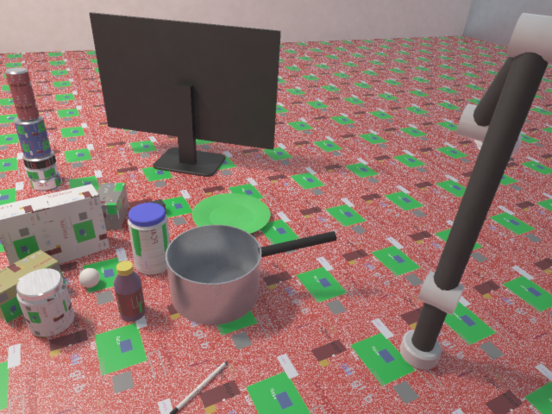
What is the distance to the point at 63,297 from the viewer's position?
79.0 centimetres

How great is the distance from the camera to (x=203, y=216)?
1.174m

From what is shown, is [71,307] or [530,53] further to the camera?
[71,307]

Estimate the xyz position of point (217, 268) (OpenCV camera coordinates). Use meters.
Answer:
(-0.140, 0.148, 0.996)

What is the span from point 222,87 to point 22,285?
0.803 metres

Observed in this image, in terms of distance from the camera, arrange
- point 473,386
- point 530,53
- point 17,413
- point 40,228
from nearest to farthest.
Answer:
1. point 530,53
2. point 17,413
3. point 473,386
4. point 40,228

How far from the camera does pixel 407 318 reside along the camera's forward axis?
900 mm

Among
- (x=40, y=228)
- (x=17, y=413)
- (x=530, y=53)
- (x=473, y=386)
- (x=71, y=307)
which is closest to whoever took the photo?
(x=530, y=53)

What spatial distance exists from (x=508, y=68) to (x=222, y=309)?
643 millimetres

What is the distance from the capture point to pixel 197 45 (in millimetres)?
1246

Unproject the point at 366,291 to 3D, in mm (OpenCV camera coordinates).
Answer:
(210, 196, 966)

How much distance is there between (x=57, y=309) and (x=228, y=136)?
2.556ft

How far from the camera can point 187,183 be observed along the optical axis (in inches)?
52.95

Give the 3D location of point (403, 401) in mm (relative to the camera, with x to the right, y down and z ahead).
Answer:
(225, 344, 733)

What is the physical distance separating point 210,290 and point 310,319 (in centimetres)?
23.2

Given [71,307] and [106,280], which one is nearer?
[71,307]

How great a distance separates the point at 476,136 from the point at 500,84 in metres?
0.112

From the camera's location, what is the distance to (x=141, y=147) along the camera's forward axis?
61.24 inches

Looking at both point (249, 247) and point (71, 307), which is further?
point (249, 247)

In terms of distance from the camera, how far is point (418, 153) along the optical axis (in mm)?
1649

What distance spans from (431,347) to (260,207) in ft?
2.027

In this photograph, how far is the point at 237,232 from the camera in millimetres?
954

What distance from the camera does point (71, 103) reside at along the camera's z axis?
1.902 m
